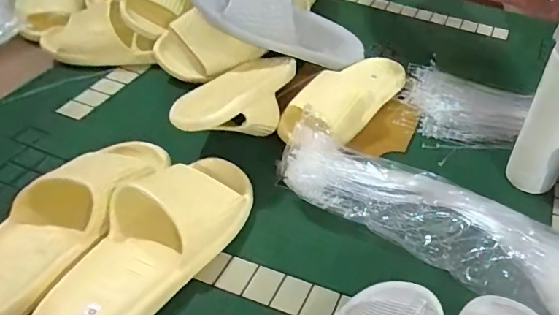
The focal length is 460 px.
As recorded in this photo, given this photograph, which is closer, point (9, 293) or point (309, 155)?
point (9, 293)

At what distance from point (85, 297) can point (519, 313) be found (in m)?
0.400

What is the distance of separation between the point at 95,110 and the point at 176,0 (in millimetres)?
227

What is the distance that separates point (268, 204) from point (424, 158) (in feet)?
0.714

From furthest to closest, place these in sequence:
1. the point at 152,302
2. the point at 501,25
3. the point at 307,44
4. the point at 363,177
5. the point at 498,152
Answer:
1. the point at 501,25
2. the point at 307,44
3. the point at 498,152
4. the point at 363,177
5. the point at 152,302

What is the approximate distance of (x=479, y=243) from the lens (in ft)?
1.526

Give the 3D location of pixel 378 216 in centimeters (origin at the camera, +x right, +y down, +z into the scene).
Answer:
(11.4, 6.7, 50.6)

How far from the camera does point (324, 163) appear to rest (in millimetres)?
541

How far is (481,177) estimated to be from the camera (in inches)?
22.11

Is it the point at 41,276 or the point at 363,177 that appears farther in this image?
the point at 363,177

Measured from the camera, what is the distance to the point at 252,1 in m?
0.685

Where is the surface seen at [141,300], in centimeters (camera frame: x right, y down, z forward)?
(-12.1, 13.2, 45.0)

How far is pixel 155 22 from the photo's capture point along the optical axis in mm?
788

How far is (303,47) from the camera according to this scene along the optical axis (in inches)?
27.71

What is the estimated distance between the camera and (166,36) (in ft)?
2.460

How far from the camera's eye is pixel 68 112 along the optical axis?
72.0 cm

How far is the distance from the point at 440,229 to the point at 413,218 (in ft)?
0.107

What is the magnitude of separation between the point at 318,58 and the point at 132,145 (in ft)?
0.967

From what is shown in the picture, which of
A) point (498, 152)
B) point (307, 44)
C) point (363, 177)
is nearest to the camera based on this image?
point (363, 177)

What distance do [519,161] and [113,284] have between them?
467 mm

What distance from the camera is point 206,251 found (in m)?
0.490

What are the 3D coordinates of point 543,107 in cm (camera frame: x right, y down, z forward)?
(29.9, -5.9, 47.3)

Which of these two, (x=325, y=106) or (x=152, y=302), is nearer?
(x=152, y=302)
